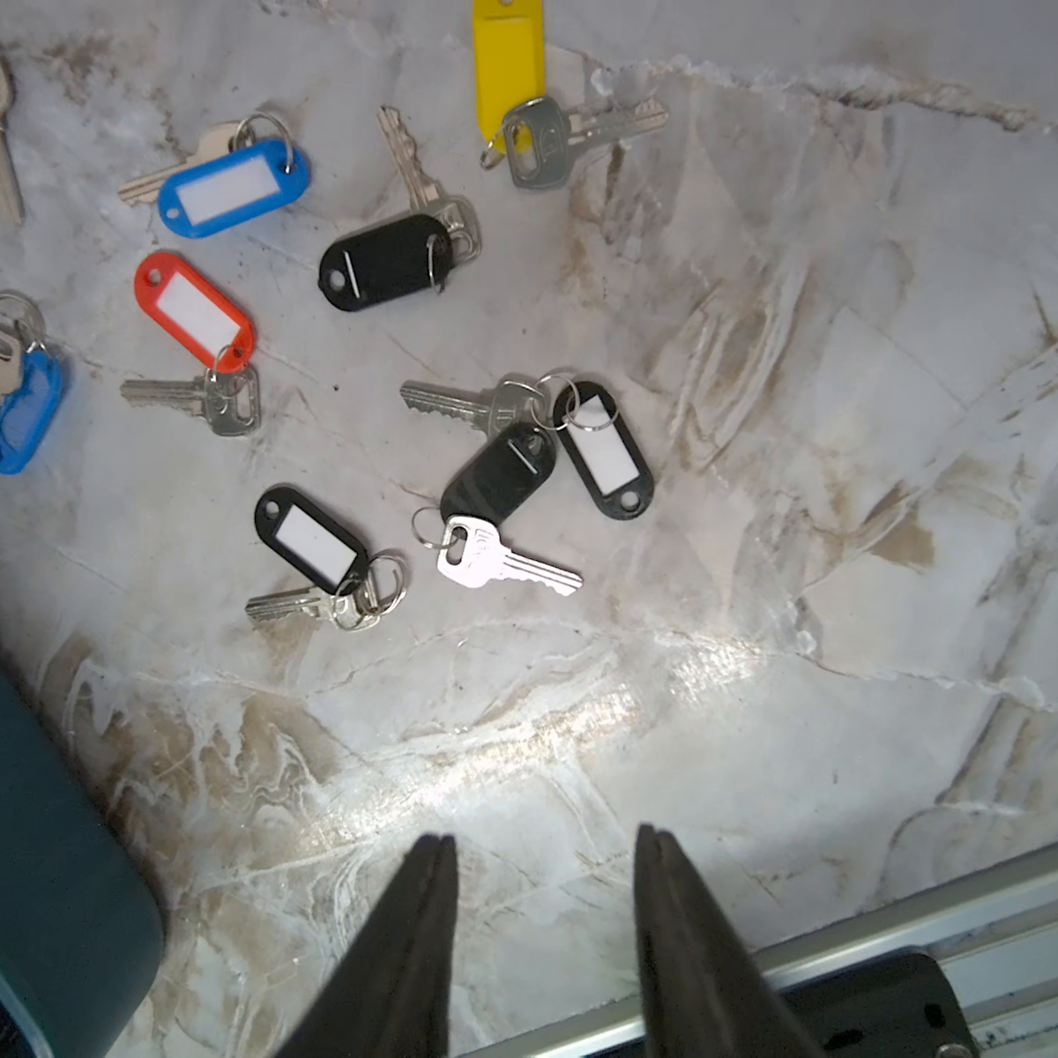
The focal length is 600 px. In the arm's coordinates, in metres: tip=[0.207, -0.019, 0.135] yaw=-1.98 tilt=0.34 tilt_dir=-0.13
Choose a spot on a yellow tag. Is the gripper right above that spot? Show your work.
Yellow tag: pixel (492, 38)
Going straight down, the gripper lands at: (585, 626)
Error right in the image ~ -0.032 m
Error up in the image ~ 0.181 m
Image right, in the arm's axes = (cos(yaw), sin(yaw)) = (cos(-1.98), sin(-1.98)) = (-0.398, -0.917)
Image up, in the arm's axes = (-sin(yaw), cos(yaw)) = (0.917, -0.398)
Move = error right * image right + error up * image up = -0.032 * (-0.398, -0.917) + 0.181 * (0.917, -0.398) = (0.179, -0.043) m
Goal = tip + move = (0.207, -0.019) + (0.179, -0.043) = (0.386, -0.062) m
Distance to move = sqrt(0.179**2 + (-0.043)**2) = 0.184 m
Lined up (within 0.02 m)? 0.184 >= 0.02, so no
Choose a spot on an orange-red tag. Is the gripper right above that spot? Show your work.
Orange-red tag: pixel (181, 299)
Going straight down, the gripper lands at: (585, 626)
Error right in the image ~ -0.143 m
Error up in the image ~ 0.108 m
Image right, in the arm's axes = (cos(yaw), sin(yaw)) = (cos(-1.98), sin(-1.98)) = (-0.398, -0.917)
Image up, in the arm's axes = (-sin(yaw), cos(yaw)) = (0.917, -0.398)
Move = error right * image right + error up * image up = -0.143 * (-0.398, -0.917) + 0.108 * (0.917, -0.398) = (0.156, 0.088) m
Goal = tip + move = (0.207, -0.019) + (0.156, 0.088) = (0.363, 0.069) m
Distance to move = sqrt(0.156**2 + 0.088**2) = 0.179 m
Lined up (within 0.02 m)? 0.179 >= 0.02, so no
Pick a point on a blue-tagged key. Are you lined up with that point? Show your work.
Blue-tagged key: pixel (234, 189)
Going straight down, the gripper lands at: (585, 626)
Error right in the image ~ -0.116 m
Error up in the image ~ 0.138 m
Image right, in the arm's axes = (cos(yaw), sin(yaw)) = (cos(-1.98), sin(-1.98)) = (-0.398, -0.917)
Image up, in the arm's axes = (-sin(yaw), cos(yaw)) = (0.917, -0.398)
Move = error right * image right + error up * image up = -0.116 * (-0.398, -0.917) + 0.138 * (0.917, -0.398) = (0.173, 0.051) m
Goal = tip + move = (0.207, -0.019) + (0.173, 0.051) = (0.380, 0.032) m
Distance to move = sqrt(0.173**2 + 0.051**2) = 0.180 m
Lined up (within 0.02 m)? 0.180 >= 0.02, so no
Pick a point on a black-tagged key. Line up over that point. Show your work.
Black-tagged key: pixel (298, 531)
Going straight down, the gripper lands at: (585, 626)
Error right in the image ~ -0.105 m
Error up in the image ~ 0.032 m
Image right, in the arm's axes = (cos(yaw), sin(yaw)) = (cos(-1.98), sin(-1.98)) = (-0.398, -0.917)
Image up, in the arm's axes = (-sin(yaw), cos(yaw)) = (0.917, -0.398)
Move = error right * image right + error up * image up = -0.105 * (-0.398, -0.917) + 0.032 * (0.917, -0.398) = (0.071, 0.084) m
Goal = tip + move = (0.207, -0.019) + (0.071, 0.084) = (0.278, 0.065) m
Distance to move = sqrt(0.071**2 + 0.084**2) = 0.110 m
Lined up before the move (within 0.02 m)? 0.110 >= 0.02, so no
